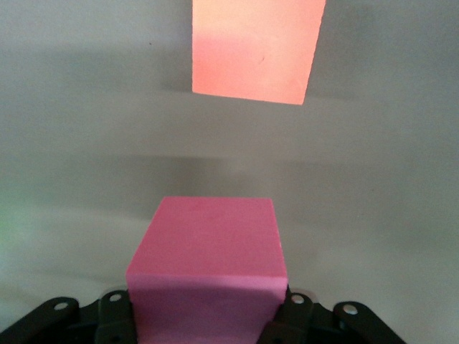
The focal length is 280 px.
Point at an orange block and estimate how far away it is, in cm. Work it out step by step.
Location: (254, 51)
Edges: (192, 50), (314, 52)
Size in pixels = √((314 - 192)² + (52 - 50)²) = 122 px
True size ≈ 5.9 cm
Depth = focal length × true size / size in pixels = 280 × 5.9 / 122 = 13.5 cm
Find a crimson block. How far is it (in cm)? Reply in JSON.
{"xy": [208, 265], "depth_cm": 10.5}
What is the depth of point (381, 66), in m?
0.190
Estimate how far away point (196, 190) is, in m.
0.261
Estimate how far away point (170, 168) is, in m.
0.249
